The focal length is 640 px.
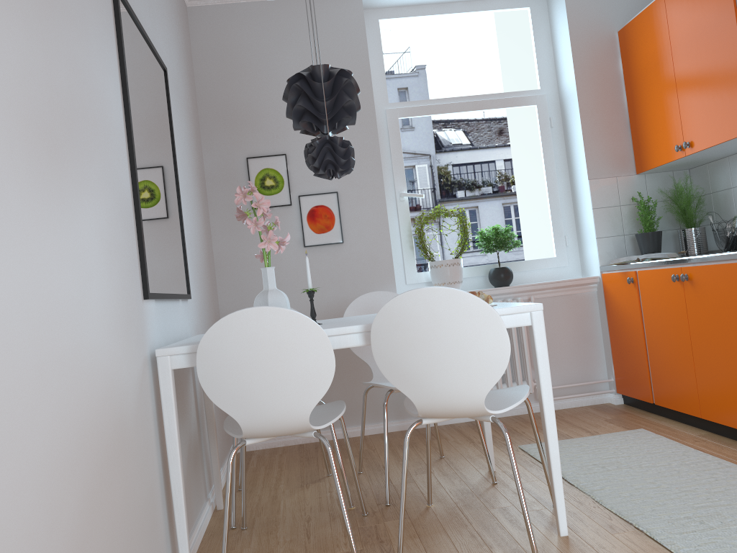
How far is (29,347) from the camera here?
117 cm

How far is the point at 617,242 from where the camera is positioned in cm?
401

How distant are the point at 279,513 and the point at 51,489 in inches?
62.9

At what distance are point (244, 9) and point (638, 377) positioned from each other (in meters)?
3.25

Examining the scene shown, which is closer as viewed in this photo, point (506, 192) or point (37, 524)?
point (37, 524)

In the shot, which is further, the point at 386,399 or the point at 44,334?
the point at 386,399

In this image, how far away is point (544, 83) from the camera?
4.31 metres

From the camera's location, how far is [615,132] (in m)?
4.05

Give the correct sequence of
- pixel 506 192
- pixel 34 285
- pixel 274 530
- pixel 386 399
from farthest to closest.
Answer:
pixel 506 192 > pixel 386 399 > pixel 274 530 > pixel 34 285

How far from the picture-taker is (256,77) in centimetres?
398

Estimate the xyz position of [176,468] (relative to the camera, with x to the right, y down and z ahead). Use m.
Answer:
(-0.54, 0.63, 2.01)

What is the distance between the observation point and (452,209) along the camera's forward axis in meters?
4.09

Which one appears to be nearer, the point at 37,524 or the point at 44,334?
the point at 37,524

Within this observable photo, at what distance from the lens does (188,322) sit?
2.82 m

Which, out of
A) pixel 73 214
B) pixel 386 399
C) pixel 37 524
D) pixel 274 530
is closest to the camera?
pixel 37 524

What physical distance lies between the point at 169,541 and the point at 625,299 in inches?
112

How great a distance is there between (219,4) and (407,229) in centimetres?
184

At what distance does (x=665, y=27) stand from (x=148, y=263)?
3127 mm

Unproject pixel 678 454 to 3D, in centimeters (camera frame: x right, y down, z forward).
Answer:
(145, 81, 280)

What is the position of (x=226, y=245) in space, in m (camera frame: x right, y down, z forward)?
(-0.76, -0.14, 3.92)

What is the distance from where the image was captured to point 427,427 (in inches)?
98.5

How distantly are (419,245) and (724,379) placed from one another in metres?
1.90

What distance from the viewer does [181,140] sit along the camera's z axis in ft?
10.5
